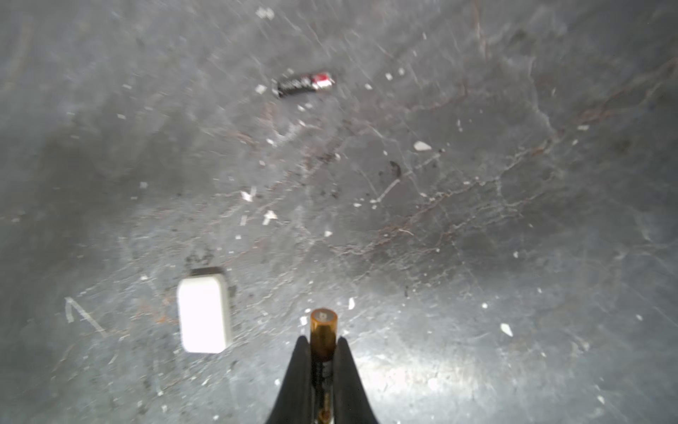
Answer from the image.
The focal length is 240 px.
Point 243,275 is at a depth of 18.2 centimeters.
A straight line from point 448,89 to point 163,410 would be 31.9 centimeters long.
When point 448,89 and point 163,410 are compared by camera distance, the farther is point 163,410.
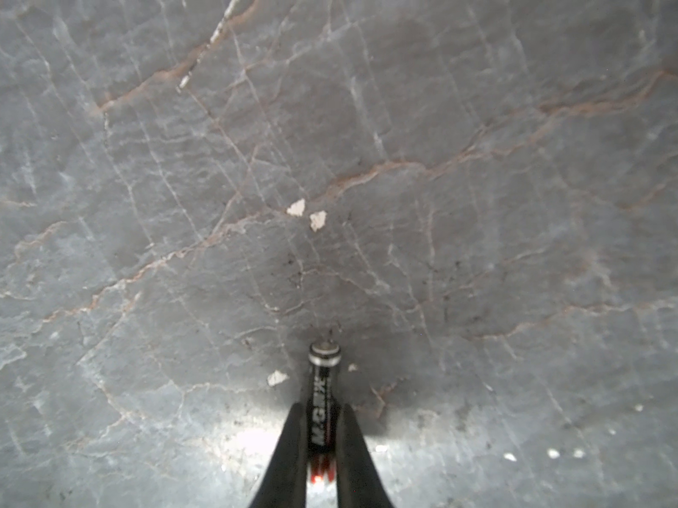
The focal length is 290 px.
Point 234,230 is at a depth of 9.0 centimeters.
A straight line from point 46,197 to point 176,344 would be 6.3 centimeters long.
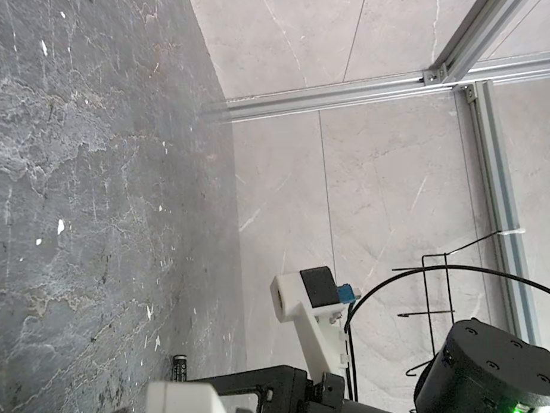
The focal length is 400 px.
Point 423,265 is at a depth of 81.6 centimeters.
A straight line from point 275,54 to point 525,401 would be 58.7 centimeters long.
